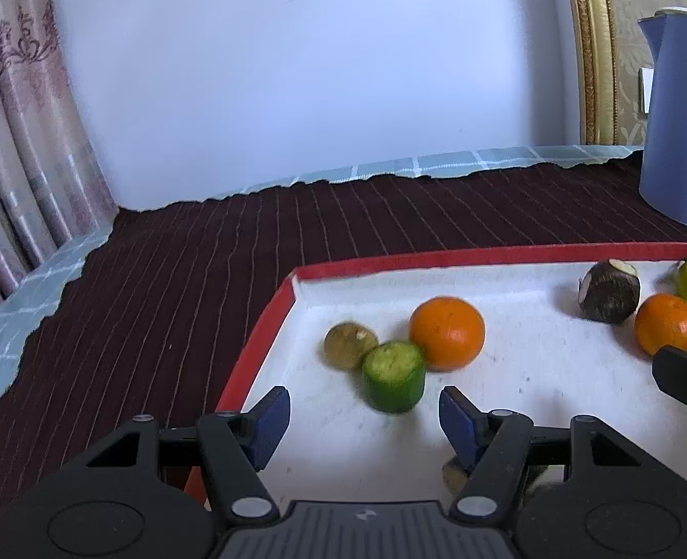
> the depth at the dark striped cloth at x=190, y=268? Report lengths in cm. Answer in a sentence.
That's 39.0 cm.
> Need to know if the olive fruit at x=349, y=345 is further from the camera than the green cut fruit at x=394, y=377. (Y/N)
Y
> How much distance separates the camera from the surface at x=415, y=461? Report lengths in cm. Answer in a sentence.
I'd say 16.6 cm.
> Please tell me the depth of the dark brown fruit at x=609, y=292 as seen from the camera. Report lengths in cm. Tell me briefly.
Maybe 19.0 cm.
